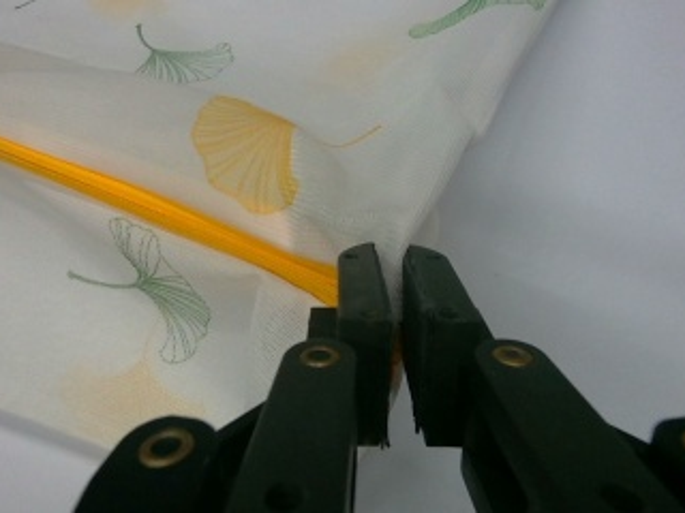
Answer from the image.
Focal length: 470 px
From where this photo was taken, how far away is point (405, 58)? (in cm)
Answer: 19.1 centimeters.
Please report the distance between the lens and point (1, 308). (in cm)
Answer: 17.8 centimeters.
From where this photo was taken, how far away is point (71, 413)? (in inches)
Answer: 6.5 inches.
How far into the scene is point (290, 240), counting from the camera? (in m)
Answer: 0.136 meters.
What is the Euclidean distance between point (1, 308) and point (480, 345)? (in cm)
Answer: 18.5 centimeters.
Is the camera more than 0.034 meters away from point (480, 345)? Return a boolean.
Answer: True
